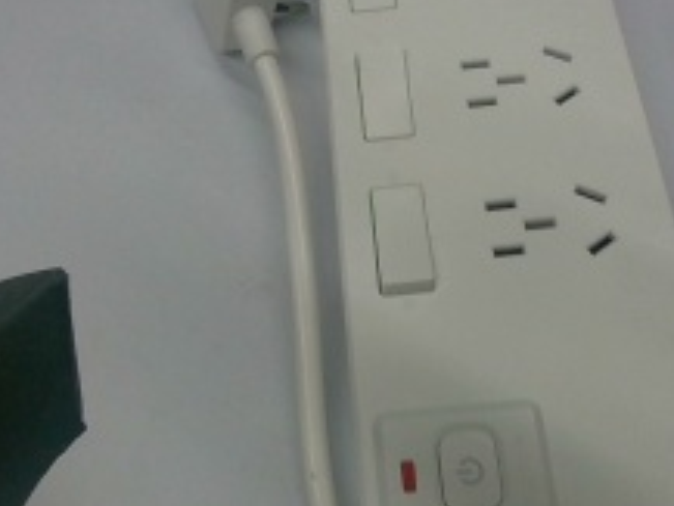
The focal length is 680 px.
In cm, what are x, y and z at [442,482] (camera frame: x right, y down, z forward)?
(2.3, 5.1, 15.0)

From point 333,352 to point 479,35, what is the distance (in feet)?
0.326

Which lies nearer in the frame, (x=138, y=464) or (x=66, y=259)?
(x=138, y=464)

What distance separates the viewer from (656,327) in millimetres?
159

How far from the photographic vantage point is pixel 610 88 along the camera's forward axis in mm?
183

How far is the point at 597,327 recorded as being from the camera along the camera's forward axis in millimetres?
160

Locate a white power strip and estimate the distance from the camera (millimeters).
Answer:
[532, 249], 169 millimeters

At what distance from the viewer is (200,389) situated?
0.619 ft

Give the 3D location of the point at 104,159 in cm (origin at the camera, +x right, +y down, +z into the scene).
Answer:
(-7.5, -3.0, 21.8)

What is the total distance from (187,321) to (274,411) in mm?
37

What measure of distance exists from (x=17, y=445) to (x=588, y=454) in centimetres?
12.0

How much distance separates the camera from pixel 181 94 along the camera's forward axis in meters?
0.225

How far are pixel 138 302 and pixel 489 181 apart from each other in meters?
0.106

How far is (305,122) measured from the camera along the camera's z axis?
216 millimetres

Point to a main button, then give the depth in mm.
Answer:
(467, 473), 151 mm

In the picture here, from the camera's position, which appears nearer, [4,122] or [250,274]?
[250,274]

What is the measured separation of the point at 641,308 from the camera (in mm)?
161

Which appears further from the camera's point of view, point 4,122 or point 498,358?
point 4,122

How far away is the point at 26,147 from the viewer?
8.77 inches
